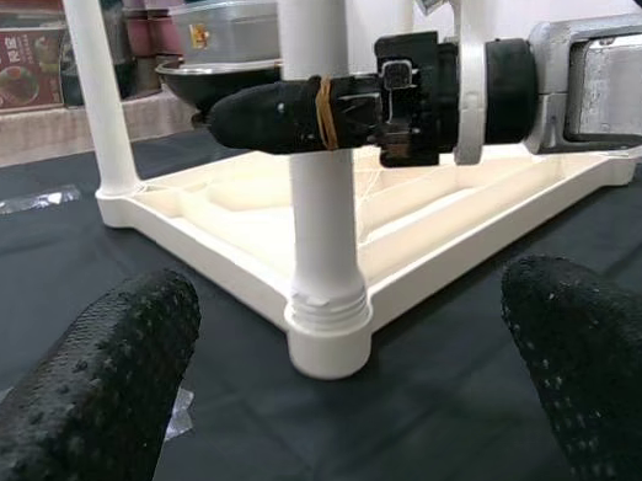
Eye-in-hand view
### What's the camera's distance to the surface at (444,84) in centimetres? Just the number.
21.8

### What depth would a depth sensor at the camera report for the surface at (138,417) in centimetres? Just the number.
7.0

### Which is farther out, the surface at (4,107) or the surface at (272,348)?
surface at (4,107)

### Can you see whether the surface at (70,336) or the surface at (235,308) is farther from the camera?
surface at (235,308)

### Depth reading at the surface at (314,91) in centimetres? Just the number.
21.1

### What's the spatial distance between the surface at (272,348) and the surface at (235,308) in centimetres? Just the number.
5.6

